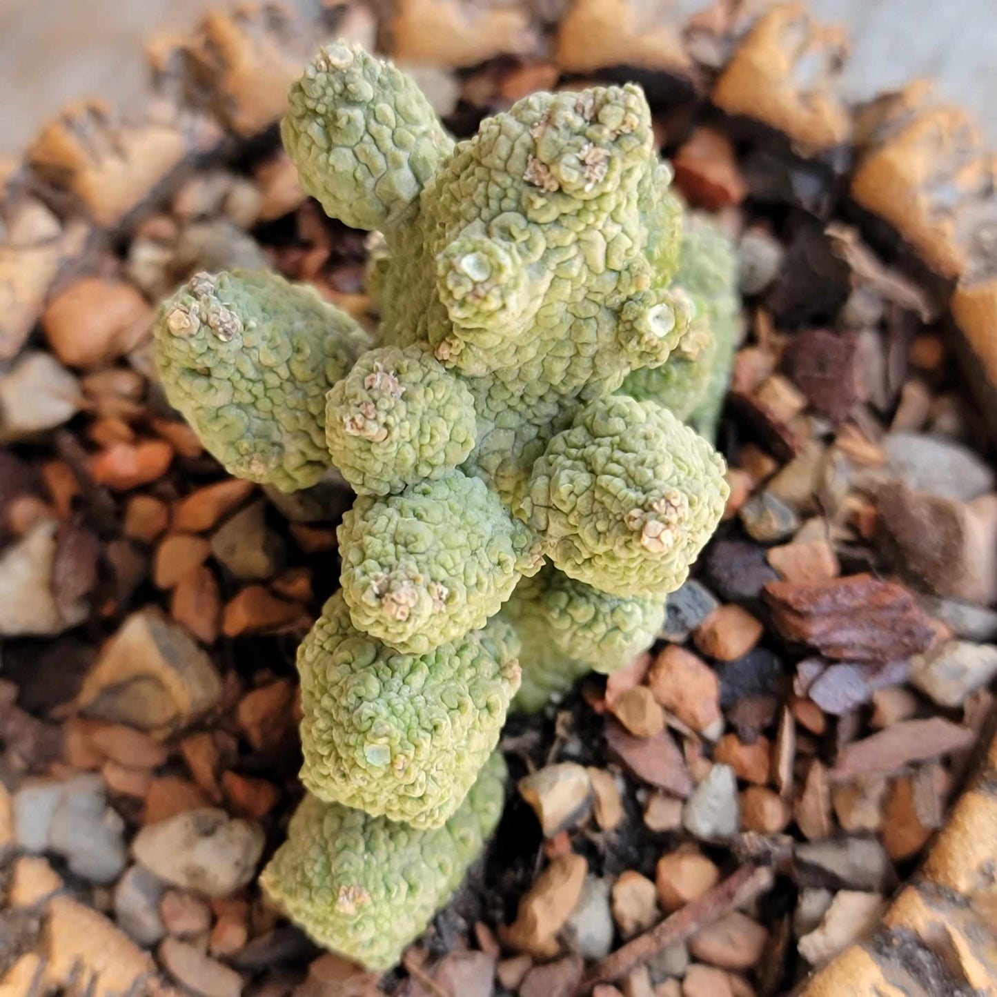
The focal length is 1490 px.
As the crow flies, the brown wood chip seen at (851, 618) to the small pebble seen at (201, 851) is 6.8 cm.
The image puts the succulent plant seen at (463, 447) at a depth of 11.9 cm.
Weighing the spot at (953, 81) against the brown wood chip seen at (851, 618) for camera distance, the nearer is the brown wood chip seen at (851, 618).
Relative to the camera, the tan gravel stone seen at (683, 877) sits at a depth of 14.4 cm.
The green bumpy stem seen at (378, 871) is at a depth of 13.0 cm.
